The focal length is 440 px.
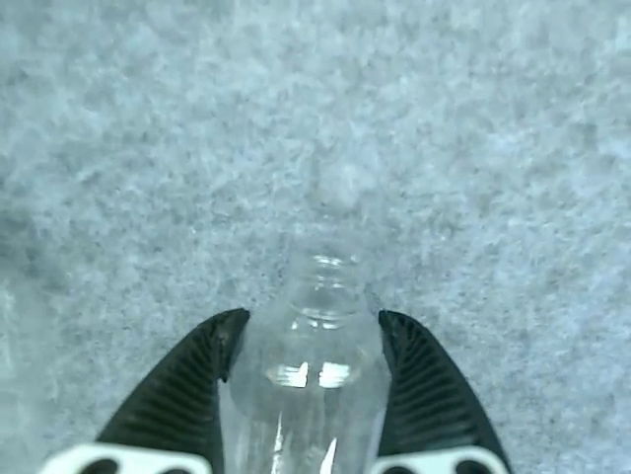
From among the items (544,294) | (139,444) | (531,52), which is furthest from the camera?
(544,294)

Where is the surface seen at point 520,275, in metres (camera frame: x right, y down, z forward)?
(0.054, 0.010, 0.123)

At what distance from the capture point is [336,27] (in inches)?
4.02

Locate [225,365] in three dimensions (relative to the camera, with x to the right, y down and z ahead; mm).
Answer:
(-24, 30, 104)

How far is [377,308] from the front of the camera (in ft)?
0.407

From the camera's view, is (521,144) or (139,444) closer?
(139,444)

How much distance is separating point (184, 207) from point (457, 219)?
0.237 feet

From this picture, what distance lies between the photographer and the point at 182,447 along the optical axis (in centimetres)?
8.0

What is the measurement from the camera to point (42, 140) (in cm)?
11.2

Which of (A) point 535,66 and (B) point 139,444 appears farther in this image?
(A) point 535,66

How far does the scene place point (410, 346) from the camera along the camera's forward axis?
0.349ft

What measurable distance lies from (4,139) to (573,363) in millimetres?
168

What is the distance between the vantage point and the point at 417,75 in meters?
0.106

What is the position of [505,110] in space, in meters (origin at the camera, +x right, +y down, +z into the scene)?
(0.043, -0.031, 0.108)

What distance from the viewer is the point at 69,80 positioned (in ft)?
0.350

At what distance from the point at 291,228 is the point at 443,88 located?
51mm

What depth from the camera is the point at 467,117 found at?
0.109 meters

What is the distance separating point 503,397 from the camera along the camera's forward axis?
138mm

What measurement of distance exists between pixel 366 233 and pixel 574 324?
2.63 inches

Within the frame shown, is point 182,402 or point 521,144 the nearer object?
point 182,402

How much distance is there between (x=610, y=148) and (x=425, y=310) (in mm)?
63

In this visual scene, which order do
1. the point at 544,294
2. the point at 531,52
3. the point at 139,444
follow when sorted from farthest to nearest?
the point at 544,294
the point at 531,52
the point at 139,444
